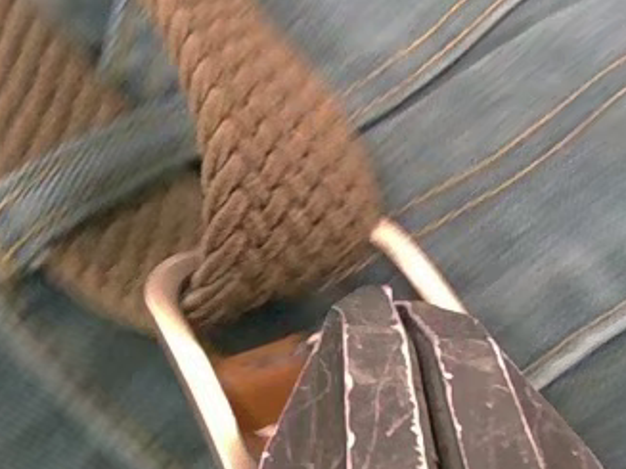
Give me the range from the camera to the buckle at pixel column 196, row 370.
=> 9.6 cm
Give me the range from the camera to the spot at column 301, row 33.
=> 15.8 cm
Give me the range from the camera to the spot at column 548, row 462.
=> 6.5 cm
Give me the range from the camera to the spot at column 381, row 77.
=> 15.1 cm
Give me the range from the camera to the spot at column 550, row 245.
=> 12.7 cm
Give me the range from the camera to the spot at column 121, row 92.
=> 13.1 cm
